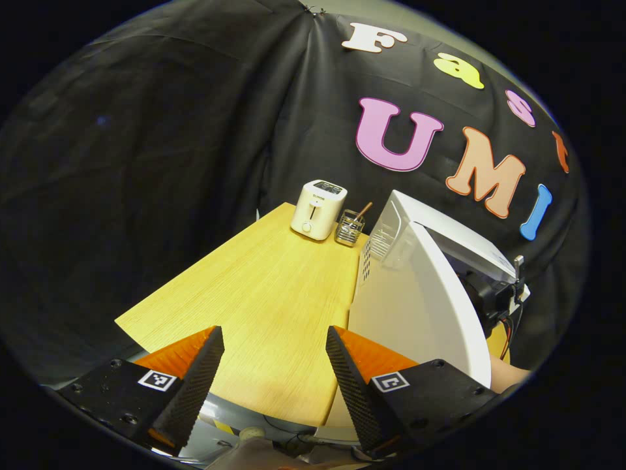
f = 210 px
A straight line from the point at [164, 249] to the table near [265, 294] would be 34.9 centimeters long.
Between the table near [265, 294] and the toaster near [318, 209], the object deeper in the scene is the toaster.
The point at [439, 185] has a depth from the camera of 66.3 centimeters.
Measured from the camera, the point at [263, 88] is 57.7 centimeters away.
